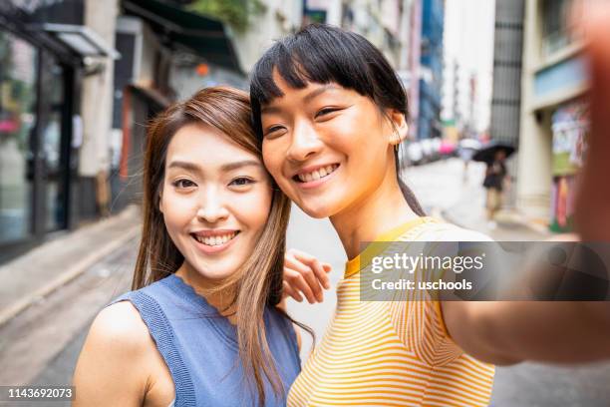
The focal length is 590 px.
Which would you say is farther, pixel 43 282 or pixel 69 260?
pixel 69 260

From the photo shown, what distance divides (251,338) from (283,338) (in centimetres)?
22

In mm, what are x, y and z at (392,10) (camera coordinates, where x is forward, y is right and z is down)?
(2736, 407, -900)

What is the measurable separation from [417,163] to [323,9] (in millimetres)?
8306

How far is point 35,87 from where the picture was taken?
7547 millimetres

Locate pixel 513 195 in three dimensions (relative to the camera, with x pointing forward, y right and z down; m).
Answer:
(8.76, 3.12, -0.13)

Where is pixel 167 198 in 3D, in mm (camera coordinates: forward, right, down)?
(1268, -296, -12)

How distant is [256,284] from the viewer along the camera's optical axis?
1.30 m

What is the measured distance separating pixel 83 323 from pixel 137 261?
11.4 feet

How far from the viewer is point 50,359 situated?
3.82 metres

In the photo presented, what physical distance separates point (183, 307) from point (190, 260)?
3.9 inches

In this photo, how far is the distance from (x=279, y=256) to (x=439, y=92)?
292 centimetres

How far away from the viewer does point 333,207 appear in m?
1.05

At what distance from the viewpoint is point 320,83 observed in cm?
100

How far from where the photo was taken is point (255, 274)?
4.30 feet

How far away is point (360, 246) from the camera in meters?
1.10

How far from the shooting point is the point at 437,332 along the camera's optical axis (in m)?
0.85

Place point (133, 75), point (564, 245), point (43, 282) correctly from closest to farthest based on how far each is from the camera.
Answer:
point (564, 245) < point (43, 282) < point (133, 75)

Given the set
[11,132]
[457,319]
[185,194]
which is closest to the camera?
[457,319]

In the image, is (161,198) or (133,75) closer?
(161,198)

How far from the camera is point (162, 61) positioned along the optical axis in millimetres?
14375

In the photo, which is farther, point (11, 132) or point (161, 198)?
point (11, 132)

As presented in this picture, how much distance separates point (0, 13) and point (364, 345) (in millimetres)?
6629
